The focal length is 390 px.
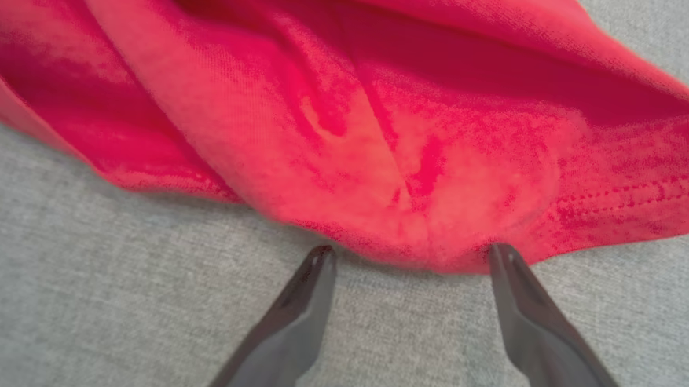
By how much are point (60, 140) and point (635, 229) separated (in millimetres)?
161

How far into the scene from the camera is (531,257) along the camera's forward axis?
0.108 meters

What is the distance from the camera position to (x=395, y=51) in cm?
10.9

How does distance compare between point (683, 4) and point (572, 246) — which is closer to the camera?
point (572, 246)

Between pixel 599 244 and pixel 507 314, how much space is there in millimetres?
53

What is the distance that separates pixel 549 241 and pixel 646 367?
0.053 metres

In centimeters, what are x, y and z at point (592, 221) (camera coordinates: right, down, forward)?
(7.3, 0.8, 10.5)

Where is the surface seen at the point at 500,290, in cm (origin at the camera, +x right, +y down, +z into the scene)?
(3.7, 2.3, 8.6)

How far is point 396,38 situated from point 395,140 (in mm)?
27

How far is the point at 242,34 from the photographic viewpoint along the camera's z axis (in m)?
0.107

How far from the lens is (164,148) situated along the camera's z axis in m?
0.112

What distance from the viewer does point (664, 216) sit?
9.9cm

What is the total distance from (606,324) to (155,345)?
131 mm

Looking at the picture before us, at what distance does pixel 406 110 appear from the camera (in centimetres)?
11.1

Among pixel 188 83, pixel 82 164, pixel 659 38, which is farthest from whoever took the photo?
pixel 659 38

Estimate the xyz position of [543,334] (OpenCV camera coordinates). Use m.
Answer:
(0.039, 0.027, 0.070)

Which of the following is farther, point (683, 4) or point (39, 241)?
point (683, 4)

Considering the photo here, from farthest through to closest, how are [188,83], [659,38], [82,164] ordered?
[659,38], [82,164], [188,83]

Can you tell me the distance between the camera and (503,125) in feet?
0.353

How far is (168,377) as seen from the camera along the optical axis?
3.95 inches

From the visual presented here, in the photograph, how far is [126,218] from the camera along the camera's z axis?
113mm

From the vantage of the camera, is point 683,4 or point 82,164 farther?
point 683,4
